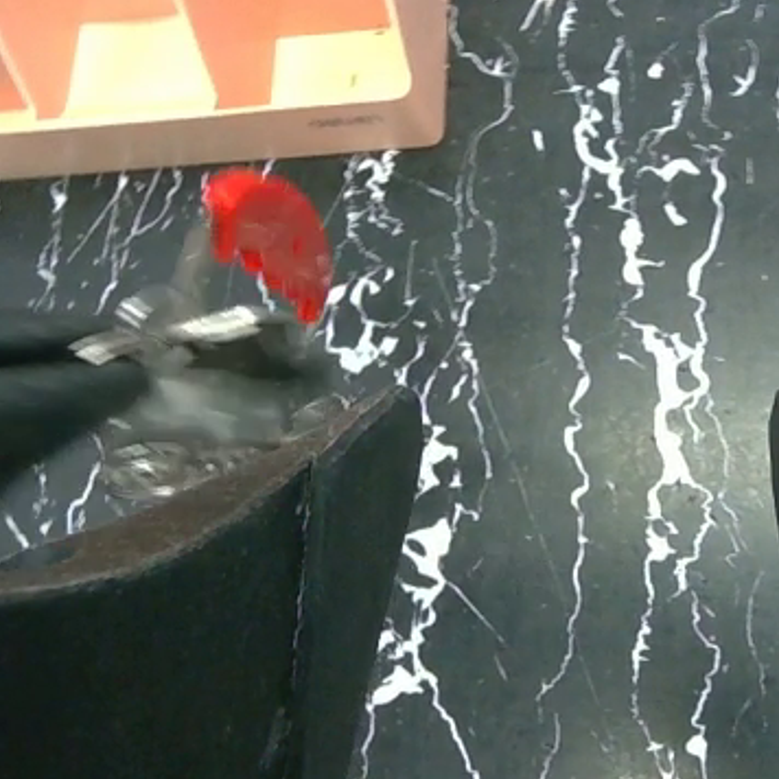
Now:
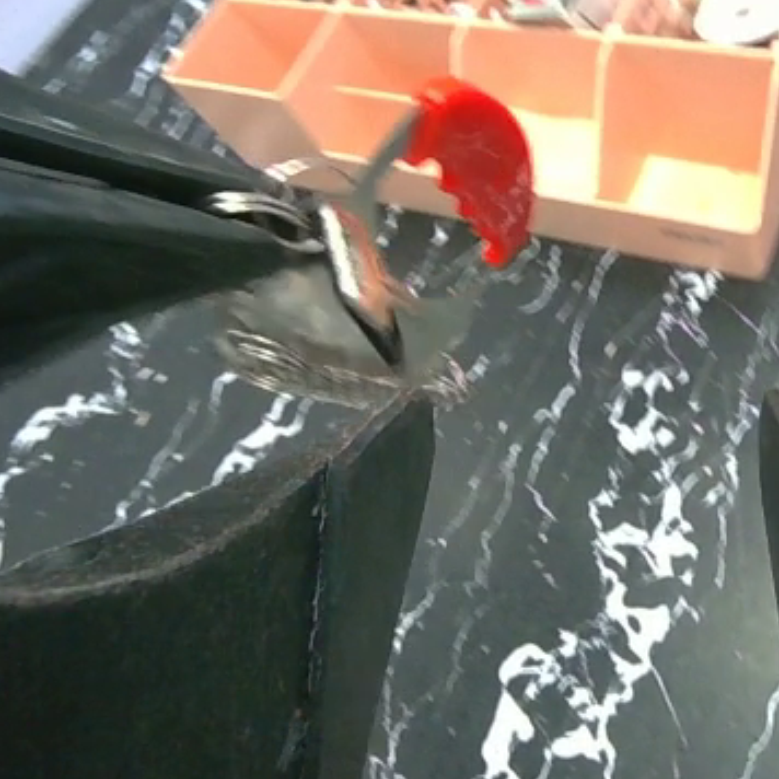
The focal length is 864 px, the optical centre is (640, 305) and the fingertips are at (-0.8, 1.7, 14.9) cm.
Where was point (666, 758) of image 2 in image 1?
[488, 662]
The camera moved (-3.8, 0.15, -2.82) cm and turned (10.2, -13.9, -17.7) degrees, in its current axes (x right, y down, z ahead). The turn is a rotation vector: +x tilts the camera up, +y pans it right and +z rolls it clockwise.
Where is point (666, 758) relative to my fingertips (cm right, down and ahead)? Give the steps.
Same point in image 1: (488, 662)
Lens distortion: small
Corrected for the turn = (488, 662) rotated by (-10.2, 13.9, 17.7) degrees = (561, 806)
Parallax in x = 561 − 666 = -105 px
Pixels from centre = 561 − 640 = -79 px
Depth = (focal length × move right − pixels from centre × move ahead) / parallax = (864 × (-3.8) − (-79) × (-2.82)) / (-105) = (-3283.2 − 222.78) / (-105) = -3505.98 / (-105) = 33.4 cm
Right of the camera = (x − centre x) × depth / focal length = (666 − 640) × 33.4 / 864 = 1.0 cm
Down from the camera = (y − centre y) × depth / focal length = (758 − 305) × 33.4 / 864 = 17.5 cm
From the fingertips = (right, down, depth) − fingertips = (1.0, 17.5, 33.4) − (-0.8, 1.7, 14.9) = (1.8, 15.8, 18.5) cm
Between the fingers? no
